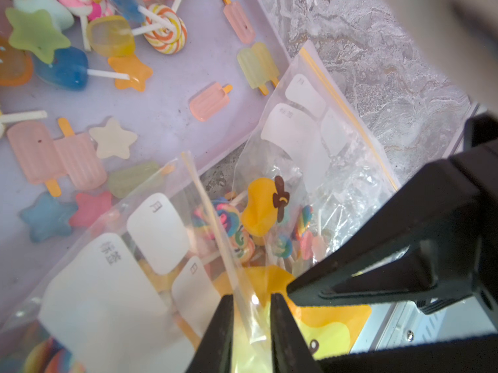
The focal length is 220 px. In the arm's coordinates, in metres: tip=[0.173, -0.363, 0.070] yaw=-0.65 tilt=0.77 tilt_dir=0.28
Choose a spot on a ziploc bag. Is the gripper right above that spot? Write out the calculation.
Ziploc bag: pixel (122, 304)
Where the gripper would land: (247, 300)
Offset right in the image ≈ -0.049 m
Offset up in the image ≈ 0.008 m
Image right, in the arm's axes = (cos(yaw), sin(yaw)) = (cos(-0.65), sin(-0.65)) = (0.796, -0.605)
Image up, in the arm's axes = (-sin(yaw), cos(yaw)) = (0.605, 0.796)
Move = offset right * image right + offset up * image up = -0.049 * (0.796, -0.605) + 0.008 * (0.605, 0.796) = (-0.034, 0.036) m
Target = tip + move = (0.173, -0.363) + (-0.034, 0.036) = (0.139, -0.327) m
Length of the move = sqrt((-0.034)^2 + 0.036^2) = 0.050 m
Lined up (within 0.02 m)? 0.050 >= 0.02, so no
